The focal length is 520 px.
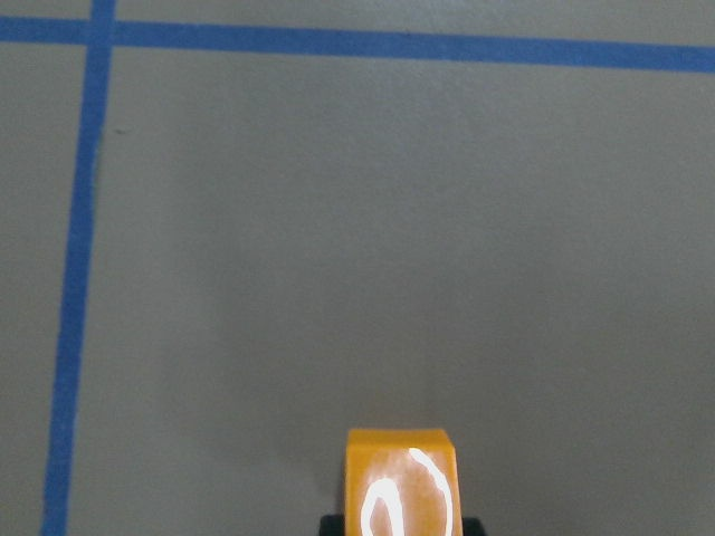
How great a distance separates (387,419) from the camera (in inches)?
7.31

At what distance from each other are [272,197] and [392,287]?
2.21 inches

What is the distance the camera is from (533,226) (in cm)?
18.9

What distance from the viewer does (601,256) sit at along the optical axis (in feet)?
0.617

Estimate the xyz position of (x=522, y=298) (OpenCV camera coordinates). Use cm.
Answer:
(5.9, 1.2, 18.8)

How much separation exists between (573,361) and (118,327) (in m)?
0.166

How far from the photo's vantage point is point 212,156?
0.638 feet

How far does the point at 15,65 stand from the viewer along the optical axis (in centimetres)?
19.9

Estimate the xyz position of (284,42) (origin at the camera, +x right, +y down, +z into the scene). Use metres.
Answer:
(-0.028, -0.085, 0.197)

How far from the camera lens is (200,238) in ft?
0.631

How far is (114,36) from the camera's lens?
0.652 feet

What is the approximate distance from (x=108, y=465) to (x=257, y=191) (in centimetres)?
11.3

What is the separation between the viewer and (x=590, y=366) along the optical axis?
0.185m

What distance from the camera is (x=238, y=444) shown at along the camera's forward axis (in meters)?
0.186

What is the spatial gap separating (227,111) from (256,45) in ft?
0.091

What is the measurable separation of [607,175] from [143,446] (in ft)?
0.643

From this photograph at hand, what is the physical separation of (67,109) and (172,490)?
148 mm

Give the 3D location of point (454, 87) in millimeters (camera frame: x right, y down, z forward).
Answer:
(36, -67, 194)
